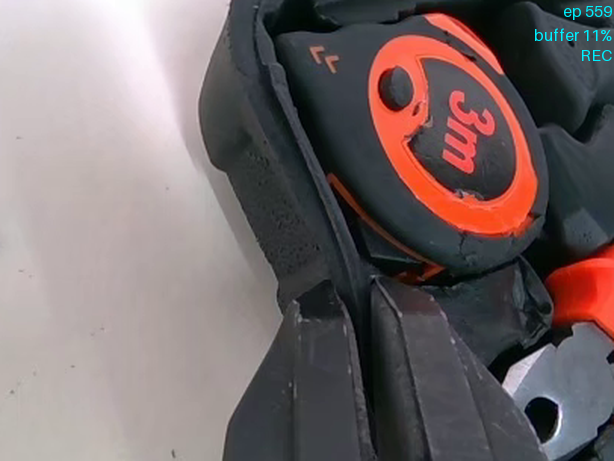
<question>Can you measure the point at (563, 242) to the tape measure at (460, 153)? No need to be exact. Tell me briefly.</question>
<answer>Roughly 38 mm.</answer>
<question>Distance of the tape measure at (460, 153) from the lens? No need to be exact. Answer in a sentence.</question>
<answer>I'd estimate 115 mm.</answer>
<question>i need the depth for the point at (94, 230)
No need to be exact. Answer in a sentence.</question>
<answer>The camera is 120 mm from the point at (94, 230).</answer>
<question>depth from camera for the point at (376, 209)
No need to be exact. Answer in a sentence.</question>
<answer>The depth is 103 mm.</answer>
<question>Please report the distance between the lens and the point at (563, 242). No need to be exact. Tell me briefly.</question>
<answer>About 134 mm from the camera.</answer>
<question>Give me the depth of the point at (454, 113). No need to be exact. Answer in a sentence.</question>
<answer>Its depth is about 118 mm.</answer>
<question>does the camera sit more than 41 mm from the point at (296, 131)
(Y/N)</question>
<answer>Y.</answer>
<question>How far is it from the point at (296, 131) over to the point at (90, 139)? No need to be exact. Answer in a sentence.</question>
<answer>It comes to 51 mm.</answer>
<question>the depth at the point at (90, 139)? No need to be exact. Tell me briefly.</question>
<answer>Looks like 127 mm.</answer>
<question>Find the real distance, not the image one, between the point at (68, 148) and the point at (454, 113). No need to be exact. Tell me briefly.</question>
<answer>Approximately 78 mm.</answer>
